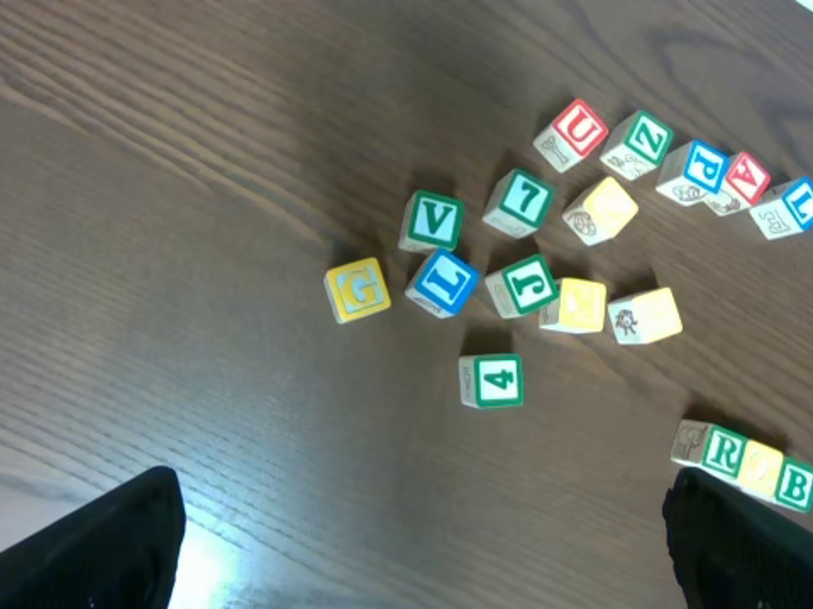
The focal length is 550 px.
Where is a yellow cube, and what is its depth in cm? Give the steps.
Location: (573, 313)
Edge pixels: (548, 304), (602, 308)
Apparent size = √((602 − 548)² + (308 − 304)²) = 54 px
Actual size ≈ 3.4 cm
Depth = focal length × actual size / apparent size = 550 × 3.4 / 54 = 34.6 cm
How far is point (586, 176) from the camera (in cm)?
38.6
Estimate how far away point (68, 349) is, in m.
0.30
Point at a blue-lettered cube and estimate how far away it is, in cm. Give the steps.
Location: (441, 288)
Edge pixels: (427, 308), (460, 259)
Apparent size = √((460 − 427)² + (308 − 259)²) = 59 px
Actual size ≈ 3.5 cm
Depth = focal length × actual size / apparent size = 550 × 3.5 / 59 = 32.6 cm
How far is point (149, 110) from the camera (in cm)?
32.4
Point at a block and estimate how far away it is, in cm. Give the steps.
Location: (354, 281)
Edge pixels: (329, 299), (383, 281)
Apparent size = √((383 − 329)² + (299 − 281)²) = 57 px
Actual size ≈ 3.2 cm
Depth = focal length × actual size / apparent size = 550 × 3.2 / 57 = 30.9 cm
